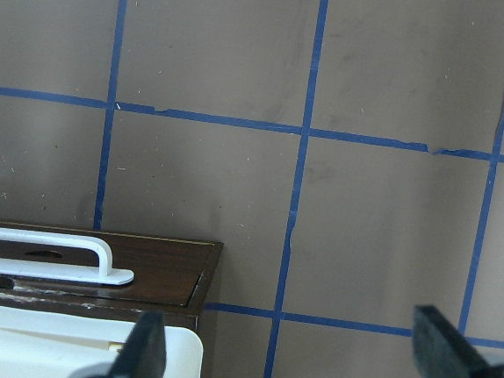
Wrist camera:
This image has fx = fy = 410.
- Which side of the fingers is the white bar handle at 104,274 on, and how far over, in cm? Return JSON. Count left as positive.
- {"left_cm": 14.3}
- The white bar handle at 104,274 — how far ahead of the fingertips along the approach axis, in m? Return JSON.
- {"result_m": 0.185}
